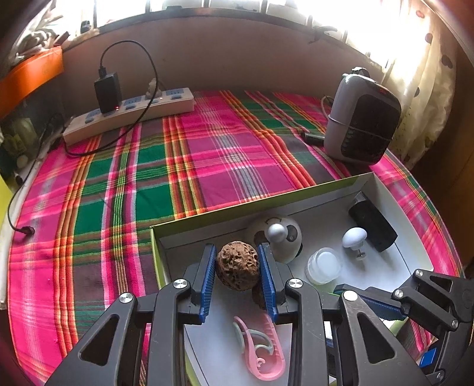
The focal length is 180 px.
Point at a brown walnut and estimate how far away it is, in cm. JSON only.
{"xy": [237, 265], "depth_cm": 10.1}
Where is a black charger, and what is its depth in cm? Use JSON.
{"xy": [108, 92], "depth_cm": 20.6}
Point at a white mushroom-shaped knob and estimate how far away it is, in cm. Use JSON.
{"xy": [355, 237], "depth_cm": 13.4}
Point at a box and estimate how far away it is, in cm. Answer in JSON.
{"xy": [267, 202], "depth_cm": 13.3}
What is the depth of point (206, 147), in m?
0.219
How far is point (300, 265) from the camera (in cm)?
13.6
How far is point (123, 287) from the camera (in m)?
0.109
